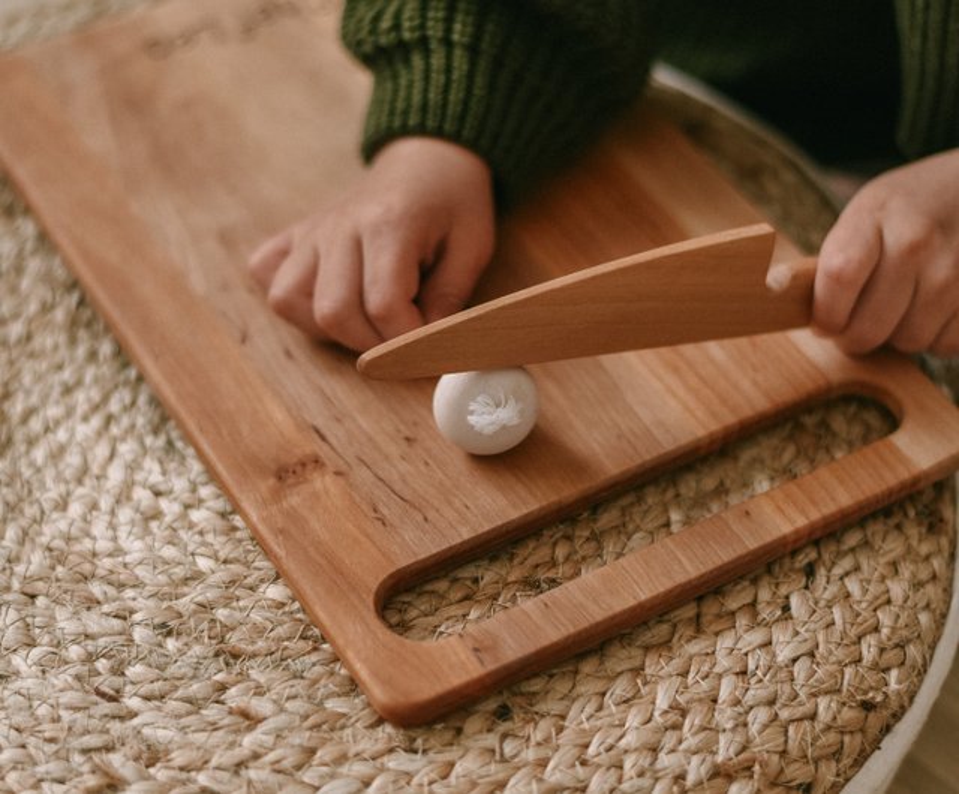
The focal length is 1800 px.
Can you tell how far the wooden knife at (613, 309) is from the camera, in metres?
0.509 metres
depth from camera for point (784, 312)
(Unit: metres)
0.545 metres
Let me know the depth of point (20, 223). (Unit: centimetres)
63.1 centimetres
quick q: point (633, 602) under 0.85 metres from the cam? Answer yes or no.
yes
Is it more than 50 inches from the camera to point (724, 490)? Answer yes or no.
no
